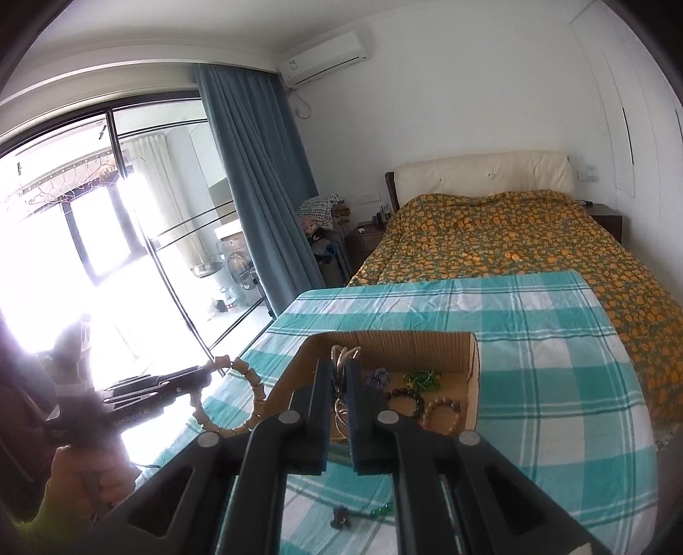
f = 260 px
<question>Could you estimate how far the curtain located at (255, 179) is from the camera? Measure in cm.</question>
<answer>169.9 cm</answer>
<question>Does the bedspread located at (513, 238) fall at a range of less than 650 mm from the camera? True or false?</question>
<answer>False</answer>
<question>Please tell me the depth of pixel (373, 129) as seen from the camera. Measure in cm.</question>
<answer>204.8 cm</answer>
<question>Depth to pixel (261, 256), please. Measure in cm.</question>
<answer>185.9 cm</answer>
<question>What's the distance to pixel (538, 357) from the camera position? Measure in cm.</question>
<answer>34.3 cm</answer>
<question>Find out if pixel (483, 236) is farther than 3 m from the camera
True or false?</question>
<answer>False</answer>
